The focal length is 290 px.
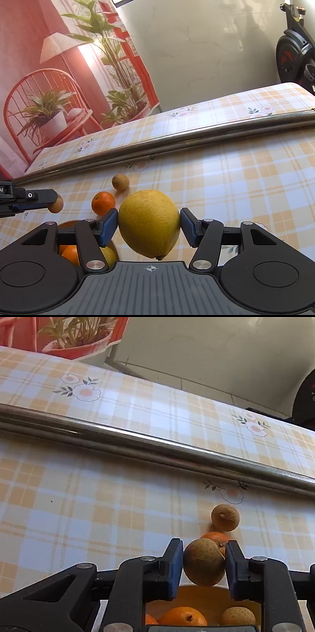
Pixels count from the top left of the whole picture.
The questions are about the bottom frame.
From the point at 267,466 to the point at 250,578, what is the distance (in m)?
0.266

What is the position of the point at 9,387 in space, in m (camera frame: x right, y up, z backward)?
(-0.199, 0.113, -0.331)

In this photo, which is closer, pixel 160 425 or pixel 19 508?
pixel 19 508

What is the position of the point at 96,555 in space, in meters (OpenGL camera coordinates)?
(-0.054, -0.068, -0.233)

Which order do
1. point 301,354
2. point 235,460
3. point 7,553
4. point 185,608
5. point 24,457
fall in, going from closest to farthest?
point 185,608, point 7,553, point 24,457, point 235,460, point 301,354

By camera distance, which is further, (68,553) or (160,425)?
(160,425)

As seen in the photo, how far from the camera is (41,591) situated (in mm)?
78

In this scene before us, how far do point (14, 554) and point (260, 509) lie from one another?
0.271 meters

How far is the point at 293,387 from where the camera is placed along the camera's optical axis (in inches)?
57.39

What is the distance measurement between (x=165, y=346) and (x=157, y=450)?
45.64 inches

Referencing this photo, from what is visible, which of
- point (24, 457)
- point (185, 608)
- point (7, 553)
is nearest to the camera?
point (185, 608)

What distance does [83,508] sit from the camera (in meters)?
0.258

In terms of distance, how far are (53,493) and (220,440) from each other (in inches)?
9.34

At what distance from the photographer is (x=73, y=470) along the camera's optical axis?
282mm

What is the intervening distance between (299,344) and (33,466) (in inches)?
58.53

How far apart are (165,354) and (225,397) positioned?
0.410 meters

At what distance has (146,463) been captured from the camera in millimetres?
319

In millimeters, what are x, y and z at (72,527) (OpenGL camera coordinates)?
(-76, -46, -242)

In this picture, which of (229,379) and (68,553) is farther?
(229,379)

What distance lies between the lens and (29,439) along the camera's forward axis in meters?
0.287

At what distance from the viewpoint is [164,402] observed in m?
0.409

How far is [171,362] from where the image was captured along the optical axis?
137.0 centimetres

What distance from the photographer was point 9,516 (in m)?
0.228
